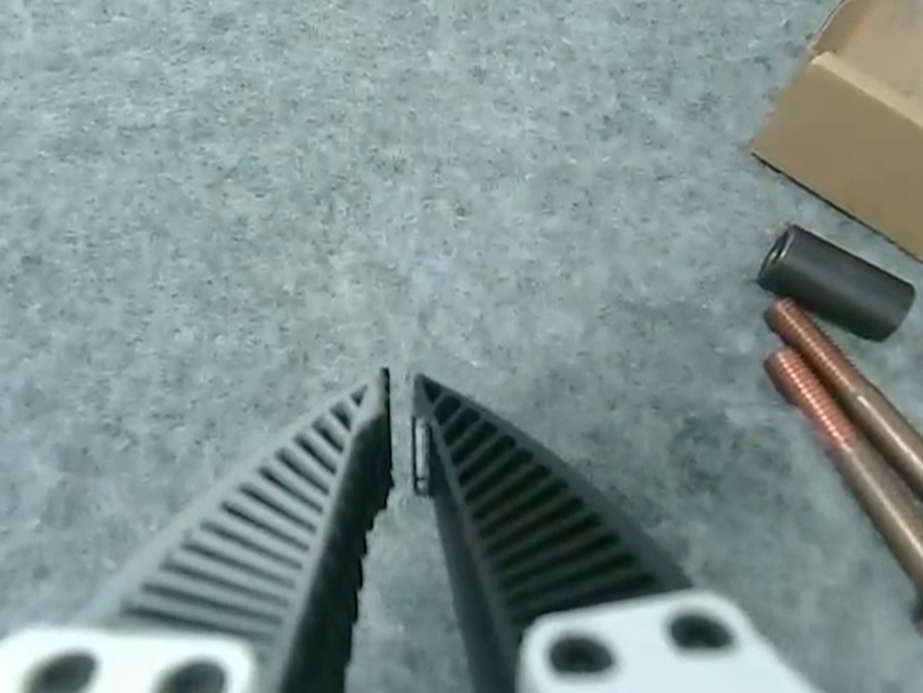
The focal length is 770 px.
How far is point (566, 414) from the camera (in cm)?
17.6
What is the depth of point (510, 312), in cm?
18.7
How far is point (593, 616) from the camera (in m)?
0.08
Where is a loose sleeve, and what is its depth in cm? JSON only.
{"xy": [833, 281], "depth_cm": 18.3}
